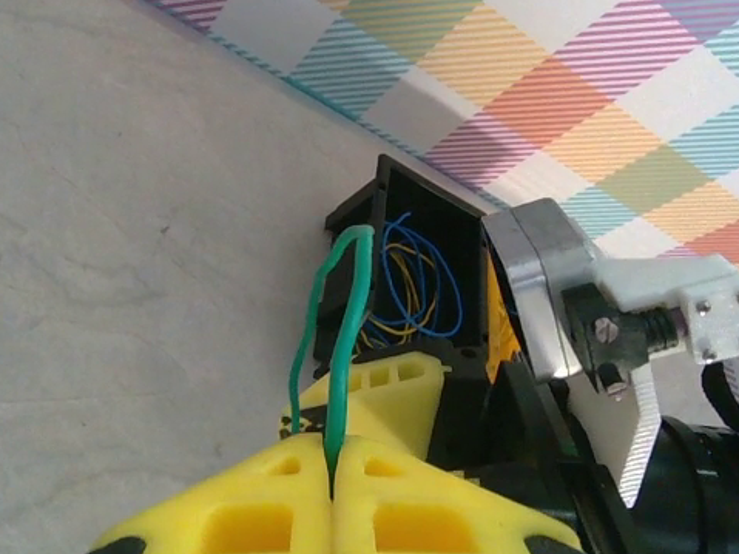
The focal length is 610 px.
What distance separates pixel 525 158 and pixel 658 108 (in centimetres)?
13.5

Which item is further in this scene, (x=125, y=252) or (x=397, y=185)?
(x=397, y=185)

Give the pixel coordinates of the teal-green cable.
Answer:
[350, 335]

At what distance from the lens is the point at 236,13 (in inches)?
20.76

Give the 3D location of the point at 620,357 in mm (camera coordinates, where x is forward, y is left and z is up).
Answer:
(159, -64, -20)

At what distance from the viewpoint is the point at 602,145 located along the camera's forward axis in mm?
645

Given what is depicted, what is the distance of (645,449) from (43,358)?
323 mm

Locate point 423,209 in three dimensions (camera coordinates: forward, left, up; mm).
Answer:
(527, -46, 59)

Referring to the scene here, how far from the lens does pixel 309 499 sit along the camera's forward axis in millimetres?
72

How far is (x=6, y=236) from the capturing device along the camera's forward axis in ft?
1.185

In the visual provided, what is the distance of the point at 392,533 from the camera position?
73 mm

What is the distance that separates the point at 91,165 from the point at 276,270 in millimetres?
159

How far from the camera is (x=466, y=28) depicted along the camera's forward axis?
1.743 feet

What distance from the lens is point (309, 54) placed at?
22.22 inches

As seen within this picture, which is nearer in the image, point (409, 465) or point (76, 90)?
point (409, 465)

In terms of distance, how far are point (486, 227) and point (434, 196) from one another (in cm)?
34.0

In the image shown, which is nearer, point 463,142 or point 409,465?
point 409,465

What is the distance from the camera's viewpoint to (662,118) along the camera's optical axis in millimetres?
607
